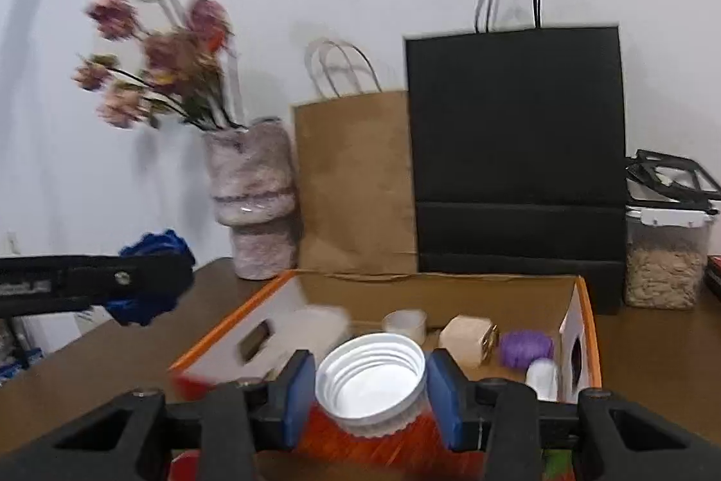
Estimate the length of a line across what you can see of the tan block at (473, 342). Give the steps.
Physical span ≈ 5.3 cm
Edges: (449, 321), (489, 356)
Apparent span = sqrt((489 - 449)^2 + (356 - 321)^2) = 53 px
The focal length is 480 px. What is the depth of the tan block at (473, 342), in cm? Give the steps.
Depth = focal length * physical span / apparent span = 480 * 5.3 / 53 = 48.0 cm
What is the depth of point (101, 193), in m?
1.030
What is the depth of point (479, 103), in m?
0.505
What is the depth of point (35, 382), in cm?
47.8
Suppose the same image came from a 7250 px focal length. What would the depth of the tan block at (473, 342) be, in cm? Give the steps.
Depth = focal length * physical span / apparent span = 7250 * 5.3 / 53 = 725.0 cm
